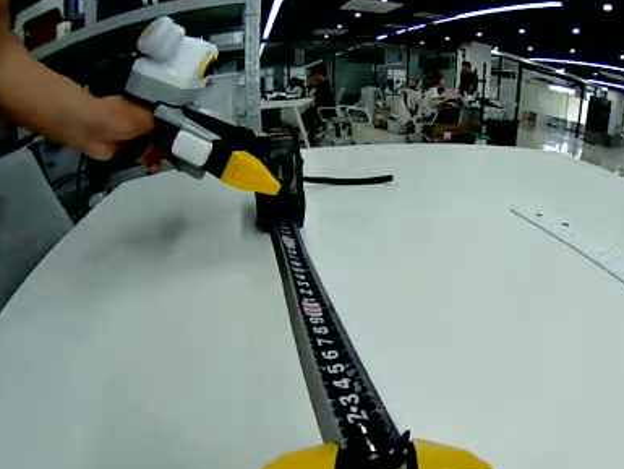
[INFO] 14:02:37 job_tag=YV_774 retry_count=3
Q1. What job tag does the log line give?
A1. The job tag is YV_774.

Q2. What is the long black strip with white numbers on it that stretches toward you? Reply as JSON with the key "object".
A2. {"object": "tape measure blade"}

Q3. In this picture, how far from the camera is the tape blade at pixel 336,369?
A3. 14.6 cm.

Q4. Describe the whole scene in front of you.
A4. A black tape measure is pulled out across a large white table, with its near end at my yellow-tipped gripper. On the left, a person's arm holds a white and black device with a yellow tip against the tape's case. Behind the table is an office with people, chairs and glass partitions.

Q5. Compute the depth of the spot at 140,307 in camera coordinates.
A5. 22.9 cm.

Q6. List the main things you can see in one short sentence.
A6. I can see a tape measure, a white table, a hand-held gripper with yellow tips, a person's arm, and office chairs and people in the background.

